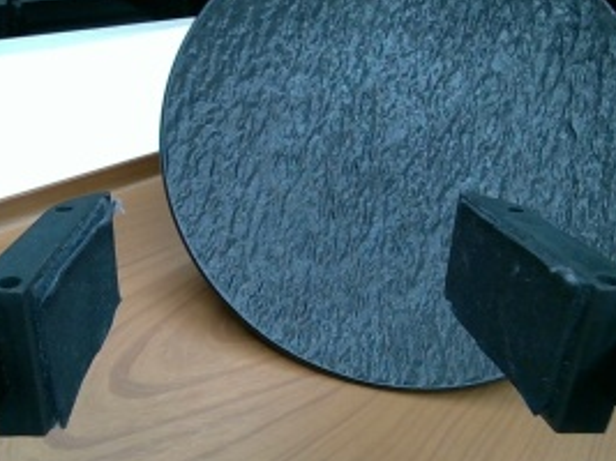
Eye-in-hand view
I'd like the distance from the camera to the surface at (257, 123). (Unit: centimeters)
21.1 centimeters.

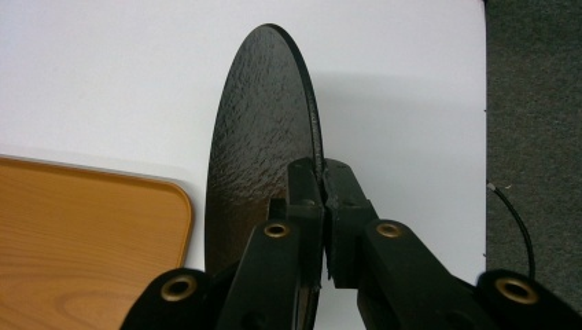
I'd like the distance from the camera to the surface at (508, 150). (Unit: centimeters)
88.0 centimeters.

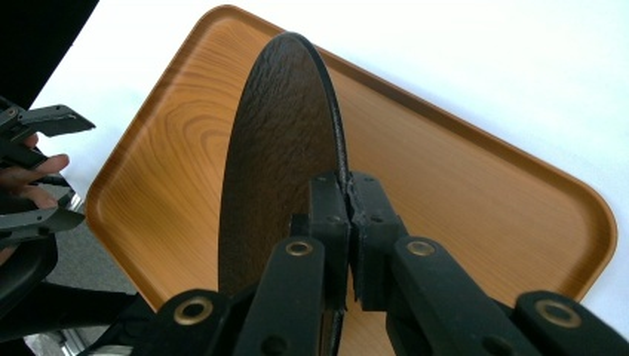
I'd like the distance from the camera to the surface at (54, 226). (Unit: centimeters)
20.5 centimeters.

